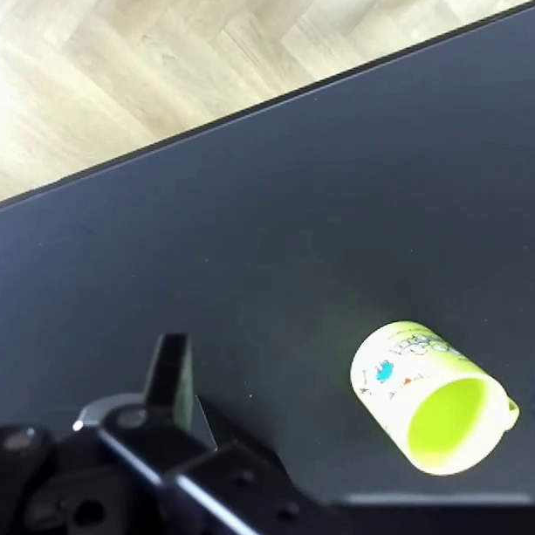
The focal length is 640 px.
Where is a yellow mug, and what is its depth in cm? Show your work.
Pixel: (442, 408)
Endpoints: (368, 336), (487, 455)
Size in pixels = √((487 - 368)² + (455 - 336)²) = 168 px
True size ≈ 12.8 cm
Distance from the camera = focal length × true size / size in pixels = 640 × 12.8 / 168 = 48.8 cm
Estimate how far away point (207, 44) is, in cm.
117.7
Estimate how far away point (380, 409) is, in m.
0.499
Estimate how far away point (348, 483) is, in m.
0.592
